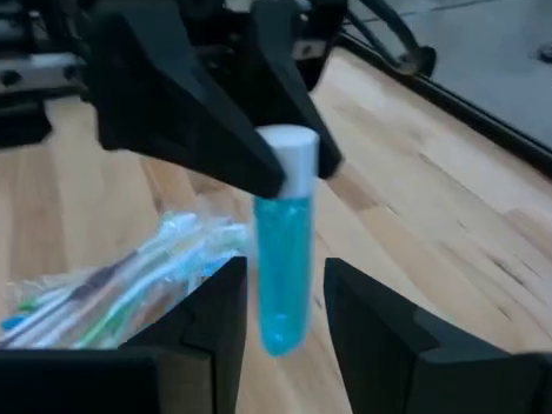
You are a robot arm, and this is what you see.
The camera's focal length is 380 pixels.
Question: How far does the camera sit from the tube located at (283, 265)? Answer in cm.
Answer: I'd estimate 14.5 cm.

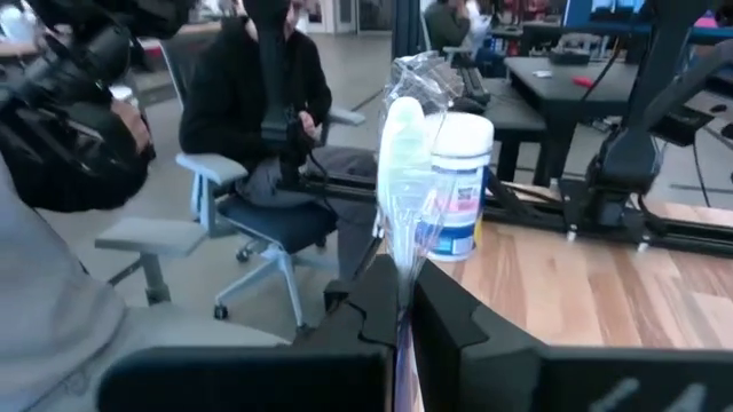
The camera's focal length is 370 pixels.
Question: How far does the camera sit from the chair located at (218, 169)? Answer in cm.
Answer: I'd estimate 111.4 cm.

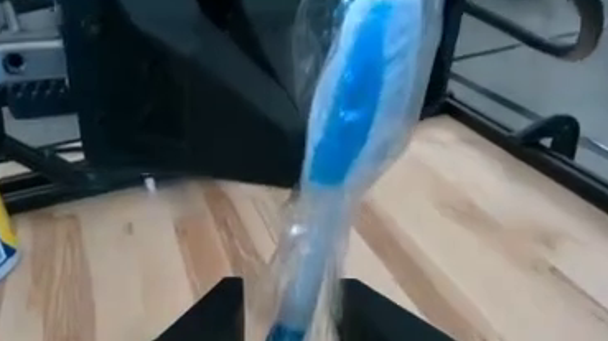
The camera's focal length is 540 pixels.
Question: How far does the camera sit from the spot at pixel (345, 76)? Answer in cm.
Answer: I'd estimate 7.9 cm.

